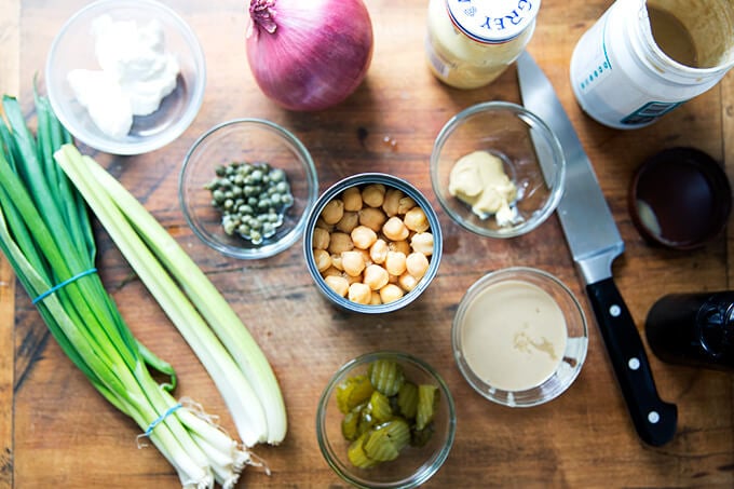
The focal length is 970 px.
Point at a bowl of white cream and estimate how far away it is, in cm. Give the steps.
Pixel: (519, 337)
Endpoints: (505, 269), (534, 405)
Size in the image = sqrt((534 - 505)^2 + (405 - 269)^2) = 139 px
Physical size: about 8.7 cm
Distance = focal length * physical size / size in the image = 970 * 8.7 / 139 = 60.7 cm
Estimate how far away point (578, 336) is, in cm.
60.7
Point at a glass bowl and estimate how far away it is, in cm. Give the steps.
Pixel: (252, 152)
Endpoints: (194, 232), (296, 137)
Size in the image = sqrt((296 - 194)^2 + (232 - 137)^2) = 139 px
Physical size: about 8.7 cm
Distance = focal length * physical size / size in the image = 970 * 8.7 / 139 = 60.7 cm
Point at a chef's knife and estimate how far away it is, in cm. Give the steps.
Pixel: (598, 259)
Endpoints: (527, 55), (660, 444)
Size in the image = sqrt((660 - 527)^2 + (444 - 55)^2) = 411 px
Physical size: about 25.6 cm
Distance = focal length * physical size / size in the image = 970 * 25.6 / 411 = 60.4 cm
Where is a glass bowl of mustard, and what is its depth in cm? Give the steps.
Pixel: (498, 170)
Endpoints: (453, 117), (542, 222)
Size in the image = sqrt((542 - 453)^2 + (222 - 117)^2) = 138 px
Physical size: about 8.7 cm
Distance = focal length * physical size / size in the image = 970 * 8.7 / 138 = 61.2 cm
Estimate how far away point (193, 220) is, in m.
0.60
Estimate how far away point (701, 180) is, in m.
0.61
